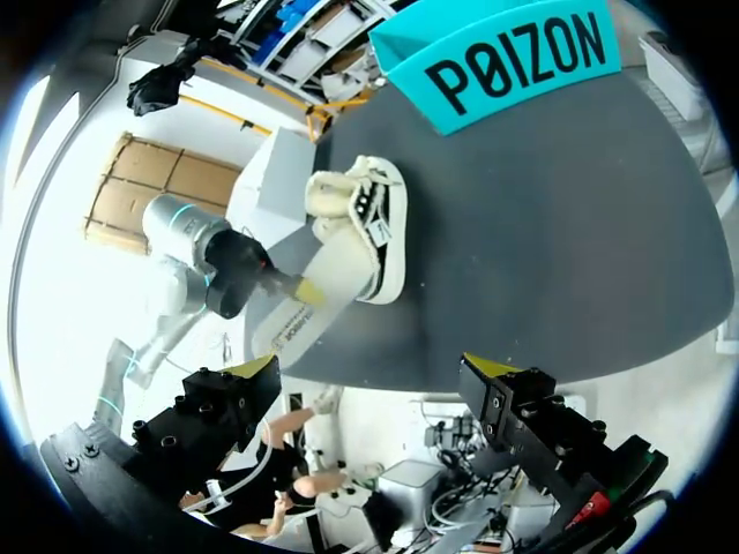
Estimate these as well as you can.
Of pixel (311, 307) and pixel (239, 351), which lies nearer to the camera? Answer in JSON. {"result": "pixel (311, 307)"}
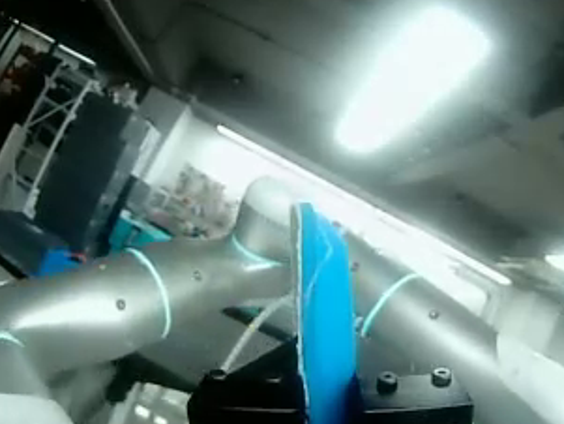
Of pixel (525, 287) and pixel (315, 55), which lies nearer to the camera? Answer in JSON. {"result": "pixel (315, 55)"}
